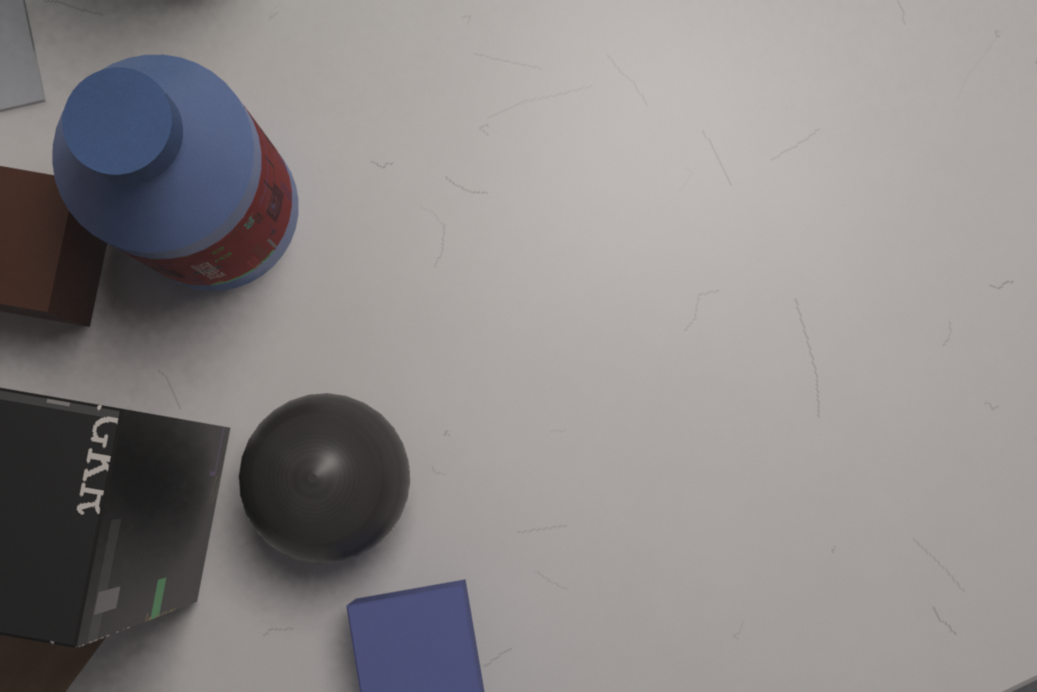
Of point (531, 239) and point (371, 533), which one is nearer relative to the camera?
point (371, 533)

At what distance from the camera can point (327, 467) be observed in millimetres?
435

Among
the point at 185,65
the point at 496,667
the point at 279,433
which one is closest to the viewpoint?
the point at 185,65

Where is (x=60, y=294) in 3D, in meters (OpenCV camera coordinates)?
(-0.152, -0.017, 0.460)

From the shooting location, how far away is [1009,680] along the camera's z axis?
0.484m

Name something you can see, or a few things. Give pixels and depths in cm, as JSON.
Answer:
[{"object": "bottle", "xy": [174, 173], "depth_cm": 39.5}]

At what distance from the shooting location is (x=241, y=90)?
1.655 feet

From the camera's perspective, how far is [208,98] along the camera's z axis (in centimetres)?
40.7

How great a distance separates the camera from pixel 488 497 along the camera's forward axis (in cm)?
49.0

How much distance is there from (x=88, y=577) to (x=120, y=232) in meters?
0.107

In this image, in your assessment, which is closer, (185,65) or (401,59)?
(185,65)

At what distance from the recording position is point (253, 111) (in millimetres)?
504

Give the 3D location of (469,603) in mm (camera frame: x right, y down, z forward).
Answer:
(-17, 90, 485)

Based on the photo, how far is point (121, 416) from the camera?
0.359 metres

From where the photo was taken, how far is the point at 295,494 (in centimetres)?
43.5

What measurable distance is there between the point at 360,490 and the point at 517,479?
0.237ft

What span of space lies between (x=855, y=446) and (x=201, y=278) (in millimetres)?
235

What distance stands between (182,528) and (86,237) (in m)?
0.109
